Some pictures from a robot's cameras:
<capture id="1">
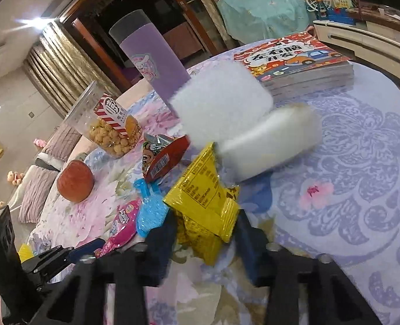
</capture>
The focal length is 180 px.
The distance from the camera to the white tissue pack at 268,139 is 11.3 cm.
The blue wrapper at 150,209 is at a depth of 15.7 cm.
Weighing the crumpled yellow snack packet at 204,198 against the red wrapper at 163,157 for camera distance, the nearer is the crumpled yellow snack packet.
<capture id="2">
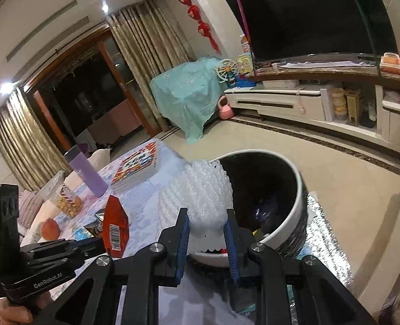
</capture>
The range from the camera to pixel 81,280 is 5.2 cm.
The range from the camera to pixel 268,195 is 31.6 cm.
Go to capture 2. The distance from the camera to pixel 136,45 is 217.7 cm.
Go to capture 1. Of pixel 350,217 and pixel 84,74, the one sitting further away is pixel 84,74.
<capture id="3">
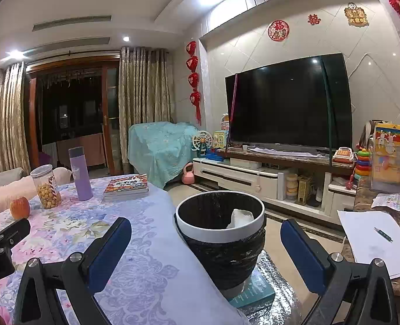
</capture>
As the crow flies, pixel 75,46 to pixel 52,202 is 272.7 cm.
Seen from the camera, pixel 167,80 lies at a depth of 297.2 cm.
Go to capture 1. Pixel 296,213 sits 10.4 cm from the camera.
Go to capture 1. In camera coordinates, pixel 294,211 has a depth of 10.5 cm.
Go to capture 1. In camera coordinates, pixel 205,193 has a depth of 11.2 cm.
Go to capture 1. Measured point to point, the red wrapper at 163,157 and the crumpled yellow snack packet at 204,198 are 9.7 cm apart.
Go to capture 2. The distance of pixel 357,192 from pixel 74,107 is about 430.0 cm.
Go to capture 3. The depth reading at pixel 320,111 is 101.8 cm.
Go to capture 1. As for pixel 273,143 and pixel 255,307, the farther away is pixel 273,143.
